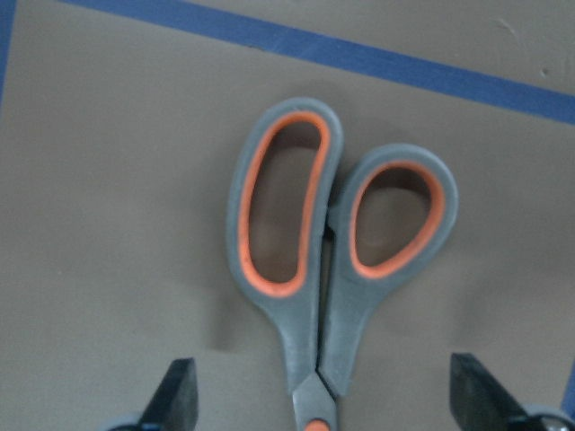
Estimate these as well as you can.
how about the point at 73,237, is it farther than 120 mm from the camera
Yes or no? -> Yes.
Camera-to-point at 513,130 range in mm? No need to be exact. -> Roughly 154 mm.
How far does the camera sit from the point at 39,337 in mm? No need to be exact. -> Somewhere near 162 mm.
